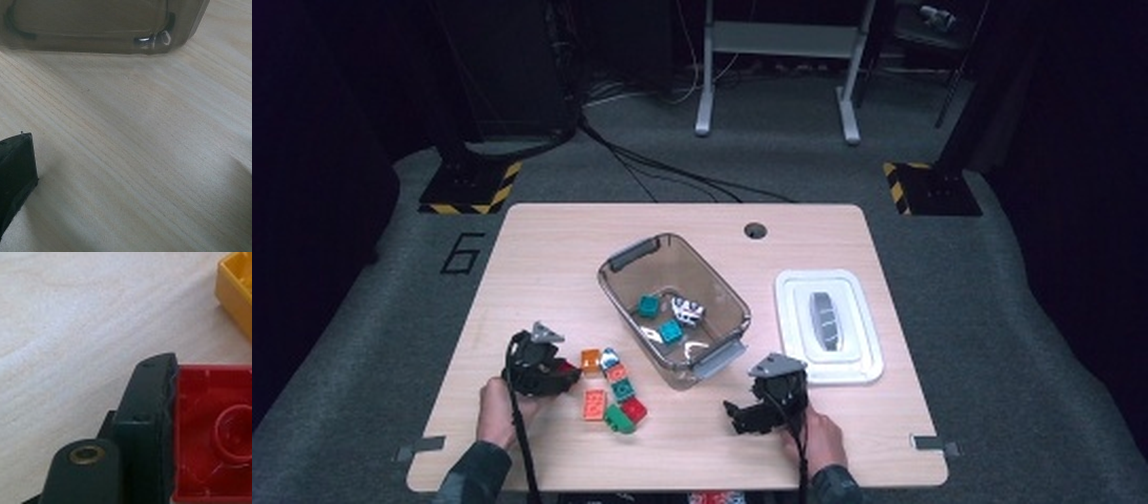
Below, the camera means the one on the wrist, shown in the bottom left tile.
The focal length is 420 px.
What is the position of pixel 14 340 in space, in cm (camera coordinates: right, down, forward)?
(-3.3, -1.1, 13.4)

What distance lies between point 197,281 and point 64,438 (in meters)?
0.06

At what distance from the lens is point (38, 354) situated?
0.432 ft

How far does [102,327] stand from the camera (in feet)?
0.43

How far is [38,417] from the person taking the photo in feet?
0.42

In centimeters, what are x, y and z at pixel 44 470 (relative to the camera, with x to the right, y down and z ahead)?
(-2.2, 2.6, 12.2)

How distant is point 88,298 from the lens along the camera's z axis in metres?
0.13

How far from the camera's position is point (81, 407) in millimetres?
125

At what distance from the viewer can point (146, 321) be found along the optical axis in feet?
0.42

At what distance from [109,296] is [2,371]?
1.53 inches

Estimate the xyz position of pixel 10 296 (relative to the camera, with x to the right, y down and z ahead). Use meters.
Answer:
(-0.035, -0.026, 0.138)

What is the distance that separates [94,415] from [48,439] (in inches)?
0.57

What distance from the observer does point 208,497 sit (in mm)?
88

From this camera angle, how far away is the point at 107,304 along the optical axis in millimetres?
132

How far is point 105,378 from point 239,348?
0.04 meters

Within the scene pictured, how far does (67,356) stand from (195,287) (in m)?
0.04

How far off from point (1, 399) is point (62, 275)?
43 millimetres

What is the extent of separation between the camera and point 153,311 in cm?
12.9
